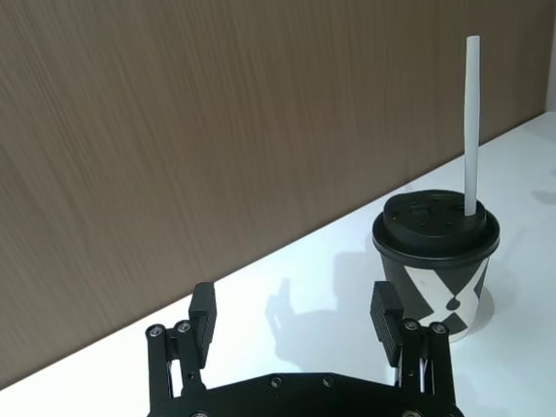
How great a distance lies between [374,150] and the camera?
517 millimetres

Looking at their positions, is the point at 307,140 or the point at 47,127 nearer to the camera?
the point at 47,127

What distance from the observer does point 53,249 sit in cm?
34.0

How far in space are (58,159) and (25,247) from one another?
8.2 cm

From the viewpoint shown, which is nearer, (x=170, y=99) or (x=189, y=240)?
(x=170, y=99)

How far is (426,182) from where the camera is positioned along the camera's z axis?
21.63 inches

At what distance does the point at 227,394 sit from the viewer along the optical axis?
113mm

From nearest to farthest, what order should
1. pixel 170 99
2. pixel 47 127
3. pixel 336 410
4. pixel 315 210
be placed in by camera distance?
pixel 336 410 → pixel 47 127 → pixel 170 99 → pixel 315 210

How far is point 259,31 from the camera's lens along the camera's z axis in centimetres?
38.0

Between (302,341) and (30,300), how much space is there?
0.813ft

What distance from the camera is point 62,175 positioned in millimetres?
326

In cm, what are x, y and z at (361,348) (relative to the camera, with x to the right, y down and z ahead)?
(6.9, 11.6, 31.3)

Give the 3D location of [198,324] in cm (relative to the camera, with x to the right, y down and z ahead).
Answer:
(-3.3, 4.9, 16.0)

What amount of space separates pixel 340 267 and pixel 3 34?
1.165 ft

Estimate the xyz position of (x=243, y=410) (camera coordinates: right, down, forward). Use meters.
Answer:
(-0.010, 0.058, 0.107)

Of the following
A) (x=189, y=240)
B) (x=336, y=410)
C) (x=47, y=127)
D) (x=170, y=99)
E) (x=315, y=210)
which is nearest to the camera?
(x=336, y=410)

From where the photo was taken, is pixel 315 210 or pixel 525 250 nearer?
pixel 525 250

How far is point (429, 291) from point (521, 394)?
0.298 ft

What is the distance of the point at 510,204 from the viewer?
0.464m

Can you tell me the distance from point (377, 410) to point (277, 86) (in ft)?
1.173

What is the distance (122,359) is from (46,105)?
23.0 centimetres

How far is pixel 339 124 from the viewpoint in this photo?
472mm

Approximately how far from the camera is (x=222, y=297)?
15.99 inches
